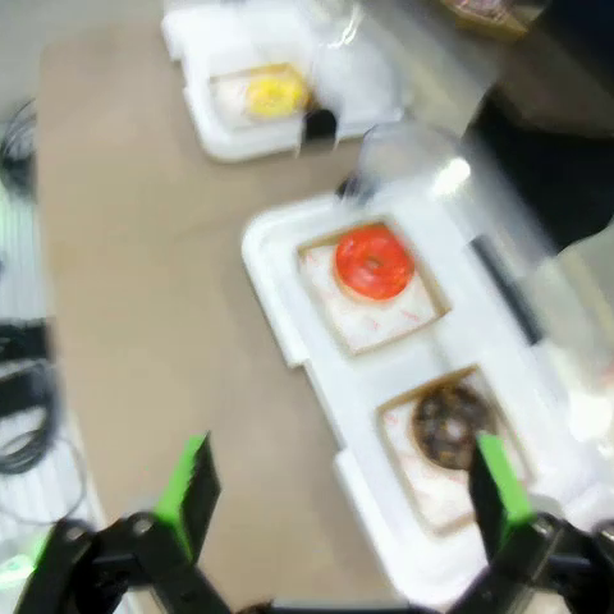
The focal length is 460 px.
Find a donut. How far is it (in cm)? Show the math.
Pixel: (374, 265)
Edge pixels: (344, 236), (400, 292)
Size in pixels = sqrt((400 - 344)**2 + (292 - 236)**2) = 79 px
True size ~ 8.9 cm
Depth = focal length * true size / size in pixels = 460 * 8.9 / 79 = 51.8 cm
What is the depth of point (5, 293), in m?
0.613
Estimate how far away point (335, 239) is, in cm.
52.5
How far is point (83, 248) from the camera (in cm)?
50.7
